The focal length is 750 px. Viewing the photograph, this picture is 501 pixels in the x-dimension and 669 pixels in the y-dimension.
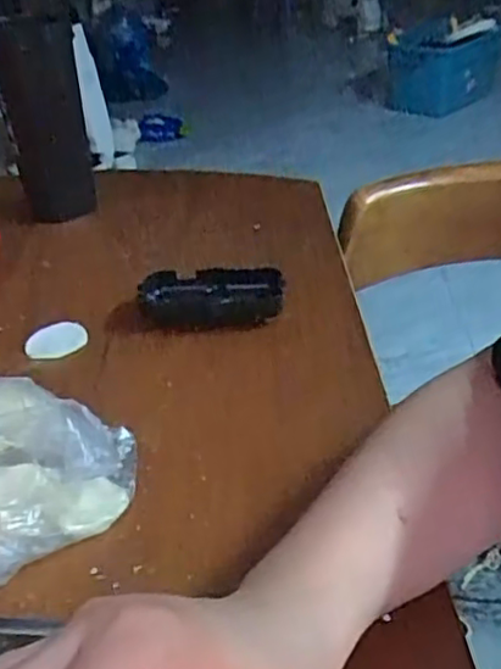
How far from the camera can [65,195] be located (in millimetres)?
946

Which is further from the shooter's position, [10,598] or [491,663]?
[491,663]

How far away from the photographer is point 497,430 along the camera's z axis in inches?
14.64

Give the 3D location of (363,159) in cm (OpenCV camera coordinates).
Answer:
(14.1, -21.8, 96.2)

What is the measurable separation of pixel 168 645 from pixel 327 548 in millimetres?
100

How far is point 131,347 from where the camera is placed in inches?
22.10

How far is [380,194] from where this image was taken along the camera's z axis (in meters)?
0.994

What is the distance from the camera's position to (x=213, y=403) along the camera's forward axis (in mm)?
518

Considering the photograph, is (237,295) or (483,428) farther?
(237,295)

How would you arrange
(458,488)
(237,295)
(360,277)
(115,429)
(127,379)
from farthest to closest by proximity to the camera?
1. (360,277)
2. (237,295)
3. (127,379)
4. (115,429)
5. (458,488)

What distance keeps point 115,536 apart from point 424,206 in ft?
2.424

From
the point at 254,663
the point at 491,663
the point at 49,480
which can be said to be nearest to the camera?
the point at 254,663

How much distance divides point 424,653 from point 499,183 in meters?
0.828

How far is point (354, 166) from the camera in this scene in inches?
37.59

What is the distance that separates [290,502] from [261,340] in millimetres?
165

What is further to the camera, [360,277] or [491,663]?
[360,277]

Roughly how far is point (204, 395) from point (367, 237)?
1.746ft

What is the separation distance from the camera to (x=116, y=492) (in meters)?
0.418

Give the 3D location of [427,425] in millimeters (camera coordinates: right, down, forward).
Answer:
(87, 46, 371)

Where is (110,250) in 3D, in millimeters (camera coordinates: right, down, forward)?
(-135, -80, 724)

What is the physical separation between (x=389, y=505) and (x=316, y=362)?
0.226m

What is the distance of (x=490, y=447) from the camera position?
1.197 feet

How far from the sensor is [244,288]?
23.29 inches
